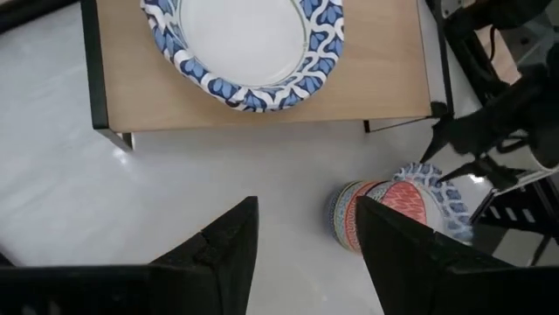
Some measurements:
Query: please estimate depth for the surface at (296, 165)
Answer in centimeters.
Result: 48.6
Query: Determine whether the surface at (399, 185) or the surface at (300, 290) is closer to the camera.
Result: surface at (399, 185)
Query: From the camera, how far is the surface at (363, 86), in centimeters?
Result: 36.0
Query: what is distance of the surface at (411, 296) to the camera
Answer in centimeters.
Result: 6.9
